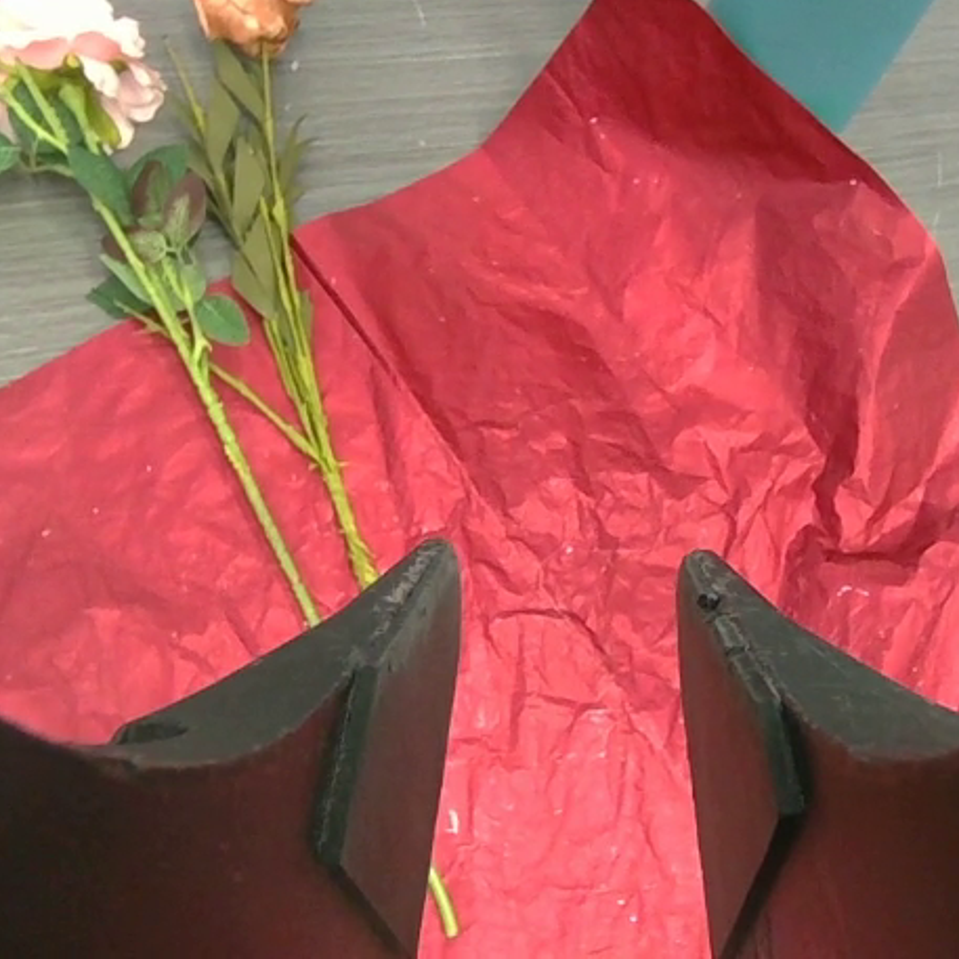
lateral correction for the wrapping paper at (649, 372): Right
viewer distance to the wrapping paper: 0.465 m
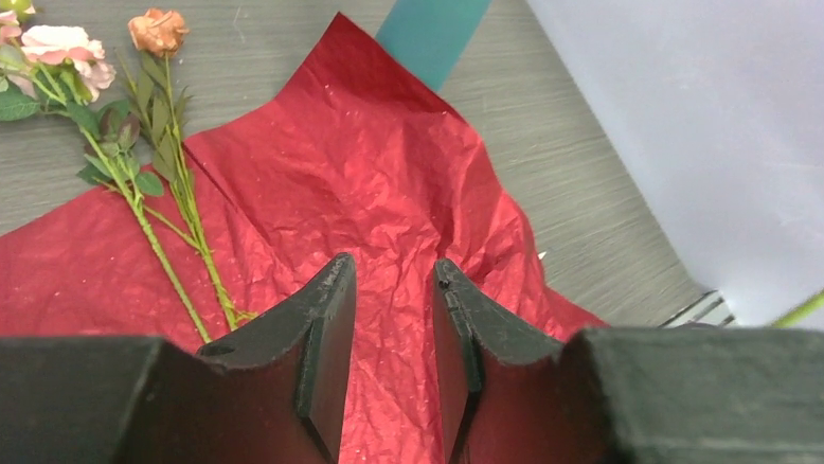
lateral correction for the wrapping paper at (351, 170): Left
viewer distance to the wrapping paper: 0.504 m
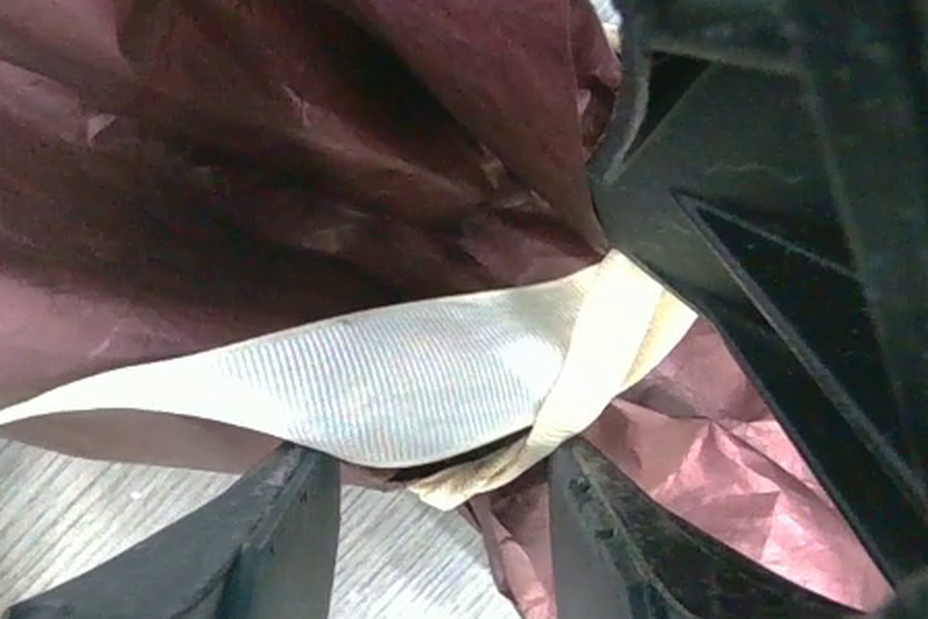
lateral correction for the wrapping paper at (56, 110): Left
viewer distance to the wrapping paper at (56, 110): 0.116 m
